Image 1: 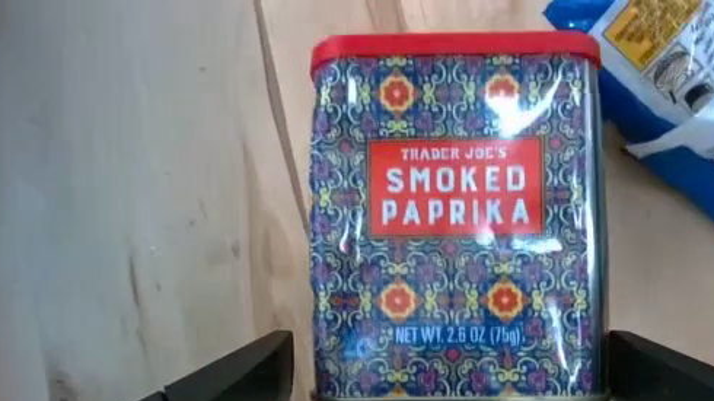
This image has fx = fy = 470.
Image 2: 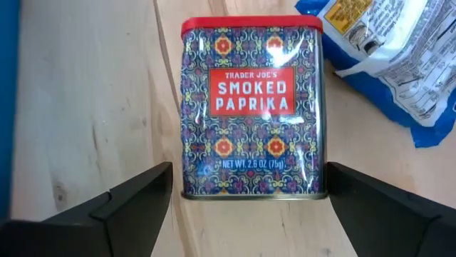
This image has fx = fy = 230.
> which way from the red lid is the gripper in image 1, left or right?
left
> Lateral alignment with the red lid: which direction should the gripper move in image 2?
right
